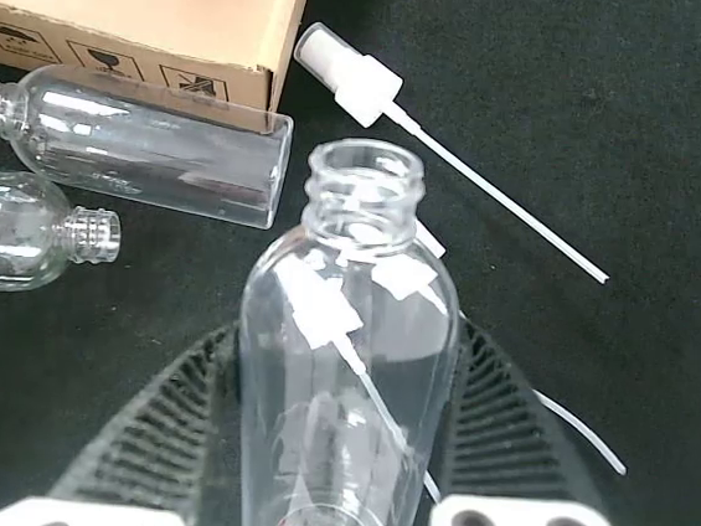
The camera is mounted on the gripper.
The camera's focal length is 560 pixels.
Between the open bottle at (351, 283) and the surface at (622, 62), the one more in the foreground is the open bottle at (351, 283).
From the viewpoint of this photo, the surface at (175, 195) is 18.9 centimetres away.
In the depth comparison of the surface at (480, 407) and the surface at (212, 258), the closer one is the surface at (480, 407).
The open bottle at (351, 283) lies at a distance from the surface at (212, 258) of about 12.1 centimetres.
The distance from the camera to the surface at (101, 89) is 18.7 centimetres.
Behind the surface at (506, 385), at a greater camera distance, sits the surface at (415, 137), by 12.7 centimetres.
The Euclidean distance from the surface at (101, 89) to the surface at (415, 137) measures 12.0 centimetres.
The distance from the surface at (622, 62) to the surface at (480, 407) is 21.1 centimetres.
